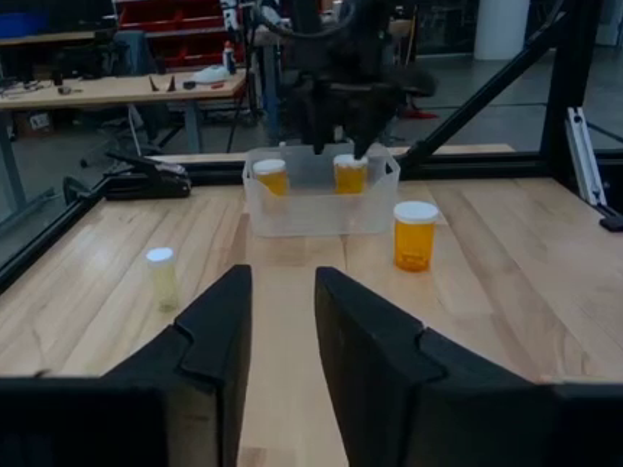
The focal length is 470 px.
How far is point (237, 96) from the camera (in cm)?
224.1
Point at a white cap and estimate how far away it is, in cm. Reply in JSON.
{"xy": [414, 213], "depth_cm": 49.6}
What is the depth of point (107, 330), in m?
0.449
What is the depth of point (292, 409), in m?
0.345
